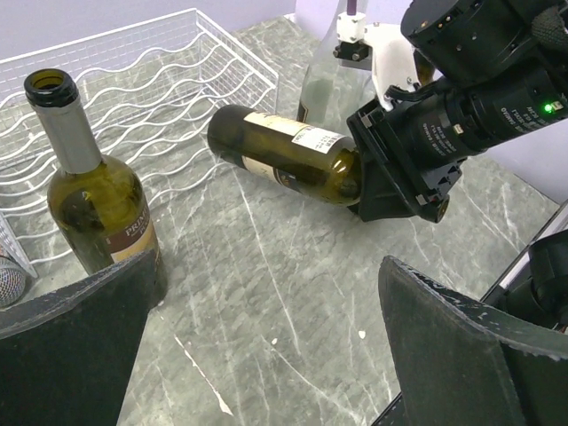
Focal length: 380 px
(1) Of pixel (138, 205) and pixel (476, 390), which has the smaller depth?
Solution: pixel (476, 390)
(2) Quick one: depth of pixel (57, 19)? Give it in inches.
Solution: 23.3
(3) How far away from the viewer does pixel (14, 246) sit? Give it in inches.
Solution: 17.7
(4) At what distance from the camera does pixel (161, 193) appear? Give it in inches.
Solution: 21.7
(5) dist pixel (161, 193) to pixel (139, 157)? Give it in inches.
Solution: 3.2
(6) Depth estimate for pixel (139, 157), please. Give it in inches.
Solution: 23.1
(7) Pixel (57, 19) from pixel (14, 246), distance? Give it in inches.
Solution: 14.7
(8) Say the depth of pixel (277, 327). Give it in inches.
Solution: 17.9
